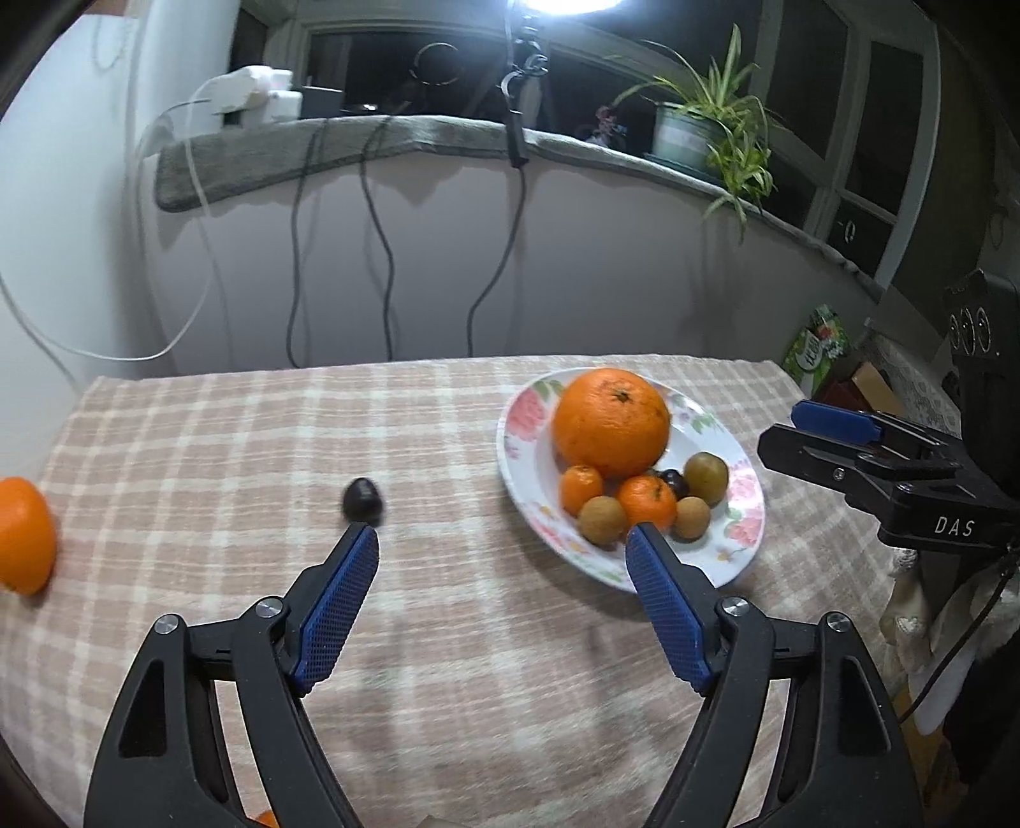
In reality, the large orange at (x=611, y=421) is 2.6 inches wide.
